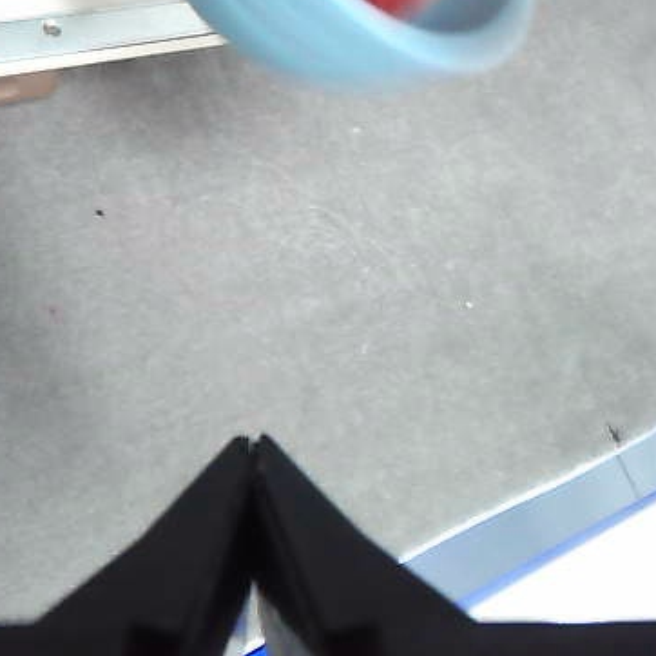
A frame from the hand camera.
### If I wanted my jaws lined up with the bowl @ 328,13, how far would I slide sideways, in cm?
right by 1.9 centimetres

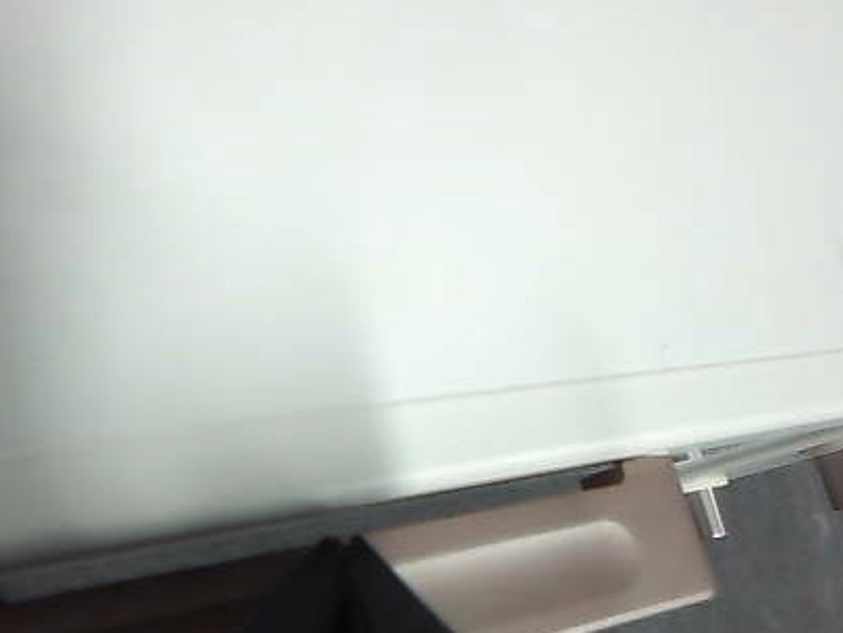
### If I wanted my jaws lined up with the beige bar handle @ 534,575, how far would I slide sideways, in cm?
right by 3.0 centimetres

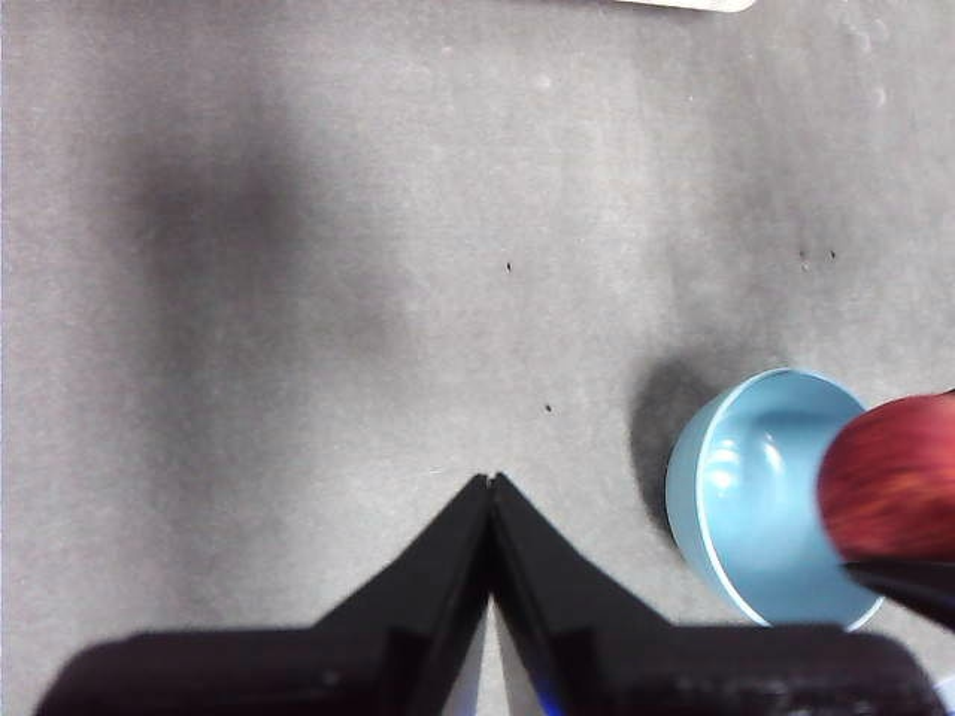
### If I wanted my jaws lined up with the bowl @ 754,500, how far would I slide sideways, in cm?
right by 13.9 centimetres

